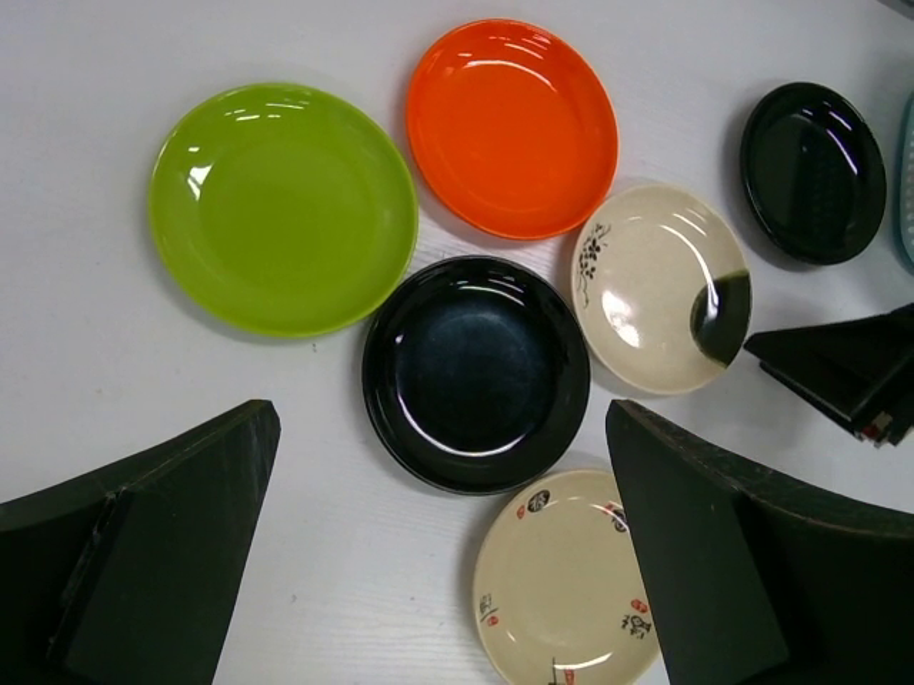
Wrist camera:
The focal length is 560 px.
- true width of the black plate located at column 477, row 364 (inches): 5.8
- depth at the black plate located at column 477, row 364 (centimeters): 36.0
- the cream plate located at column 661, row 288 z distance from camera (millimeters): 410
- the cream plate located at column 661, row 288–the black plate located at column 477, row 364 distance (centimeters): 15.6
